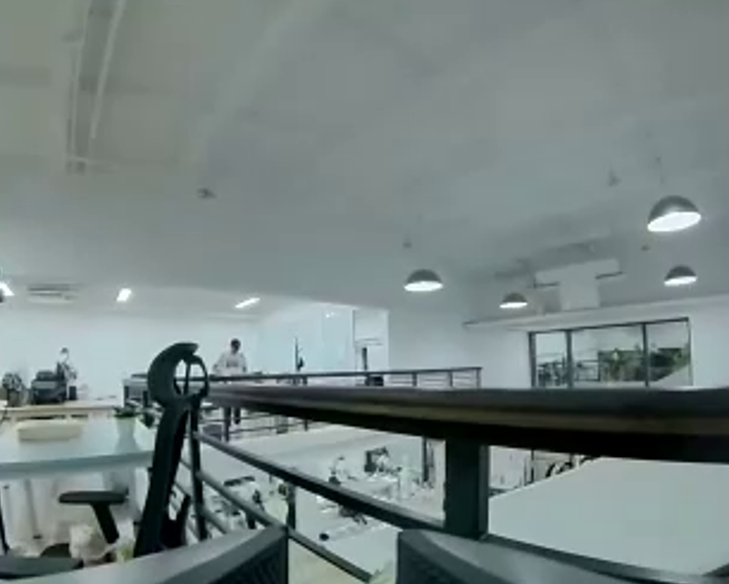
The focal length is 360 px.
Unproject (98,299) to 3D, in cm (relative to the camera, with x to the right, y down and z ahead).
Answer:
(-335.8, -1.8, 394.7)

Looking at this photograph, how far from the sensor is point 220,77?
8.982 feet

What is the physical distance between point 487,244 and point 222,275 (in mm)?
3738

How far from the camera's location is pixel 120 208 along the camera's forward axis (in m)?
3.61

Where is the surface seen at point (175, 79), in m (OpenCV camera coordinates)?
(-1.548, -1.833, 2.672)

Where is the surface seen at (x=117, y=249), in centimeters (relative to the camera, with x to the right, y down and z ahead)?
(-284.6, -58.6, 372.2)

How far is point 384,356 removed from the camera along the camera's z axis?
521.1 centimetres

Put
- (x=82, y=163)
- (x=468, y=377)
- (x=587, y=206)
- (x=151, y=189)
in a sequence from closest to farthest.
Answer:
(x=82, y=163), (x=151, y=189), (x=587, y=206), (x=468, y=377)

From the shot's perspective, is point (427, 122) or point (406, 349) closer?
point (427, 122)

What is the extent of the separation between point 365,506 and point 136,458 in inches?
42.54

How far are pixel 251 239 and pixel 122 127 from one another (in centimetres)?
195.1

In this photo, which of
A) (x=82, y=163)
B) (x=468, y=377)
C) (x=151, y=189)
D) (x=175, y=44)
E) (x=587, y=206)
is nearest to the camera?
(x=175, y=44)

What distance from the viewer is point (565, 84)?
2.70m

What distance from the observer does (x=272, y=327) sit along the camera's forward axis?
16.313 feet

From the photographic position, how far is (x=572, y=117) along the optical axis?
118.85 inches

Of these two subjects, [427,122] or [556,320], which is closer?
[427,122]

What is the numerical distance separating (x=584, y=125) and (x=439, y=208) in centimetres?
196.0

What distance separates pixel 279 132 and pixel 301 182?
2.583 ft

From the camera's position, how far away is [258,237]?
4.49 m

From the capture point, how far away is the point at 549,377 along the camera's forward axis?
5023 mm

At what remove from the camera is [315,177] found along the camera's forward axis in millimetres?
4057

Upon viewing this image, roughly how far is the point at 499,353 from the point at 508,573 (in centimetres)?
573.1

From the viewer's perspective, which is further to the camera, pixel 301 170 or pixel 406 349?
pixel 406 349
